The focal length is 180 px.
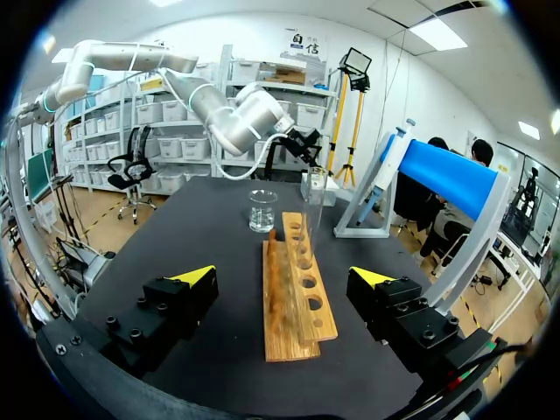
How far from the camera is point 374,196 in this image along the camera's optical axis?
1.033ft

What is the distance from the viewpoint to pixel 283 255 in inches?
12.64

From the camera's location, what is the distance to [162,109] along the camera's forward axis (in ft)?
5.21

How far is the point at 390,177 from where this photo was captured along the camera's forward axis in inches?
11.45

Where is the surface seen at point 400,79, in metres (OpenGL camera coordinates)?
(1.698, 1.830, -1.813)

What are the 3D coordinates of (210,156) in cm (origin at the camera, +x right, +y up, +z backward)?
(-80.6, 53.6, -187.7)

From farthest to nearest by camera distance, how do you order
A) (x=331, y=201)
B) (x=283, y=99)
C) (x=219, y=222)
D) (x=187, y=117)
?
1. (x=283, y=99)
2. (x=187, y=117)
3. (x=331, y=201)
4. (x=219, y=222)

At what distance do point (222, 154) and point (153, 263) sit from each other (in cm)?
173.6

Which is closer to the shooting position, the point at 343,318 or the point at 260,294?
the point at 343,318

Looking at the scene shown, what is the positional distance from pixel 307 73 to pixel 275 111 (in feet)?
6.59

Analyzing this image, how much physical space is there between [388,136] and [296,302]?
36.6 centimetres

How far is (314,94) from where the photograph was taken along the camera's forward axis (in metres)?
1.72

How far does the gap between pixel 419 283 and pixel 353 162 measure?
2.28 m

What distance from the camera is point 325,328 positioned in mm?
143

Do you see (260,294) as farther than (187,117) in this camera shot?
No

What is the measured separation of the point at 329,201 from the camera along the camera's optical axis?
585mm

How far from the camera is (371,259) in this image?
0.37 metres

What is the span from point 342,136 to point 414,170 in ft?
7.11

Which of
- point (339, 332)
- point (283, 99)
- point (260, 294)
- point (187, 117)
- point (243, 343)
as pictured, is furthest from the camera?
point (283, 99)

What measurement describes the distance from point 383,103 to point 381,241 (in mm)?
2440

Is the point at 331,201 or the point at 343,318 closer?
the point at 343,318

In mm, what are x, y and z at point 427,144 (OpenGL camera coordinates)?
(241, 101, -228)

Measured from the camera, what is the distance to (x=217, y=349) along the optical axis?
6.70 inches
